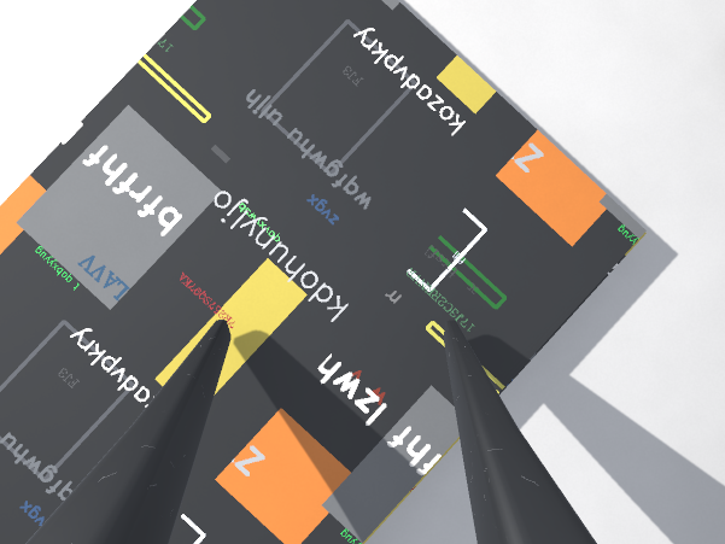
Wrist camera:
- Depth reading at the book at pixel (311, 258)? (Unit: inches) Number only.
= 4.9
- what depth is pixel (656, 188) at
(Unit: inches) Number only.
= 5.4
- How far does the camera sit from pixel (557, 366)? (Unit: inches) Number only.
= 5.4
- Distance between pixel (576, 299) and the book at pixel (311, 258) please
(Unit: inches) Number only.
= 3.3
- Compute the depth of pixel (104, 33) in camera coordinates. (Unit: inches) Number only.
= 5.3
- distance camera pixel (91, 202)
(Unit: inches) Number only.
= 4.8
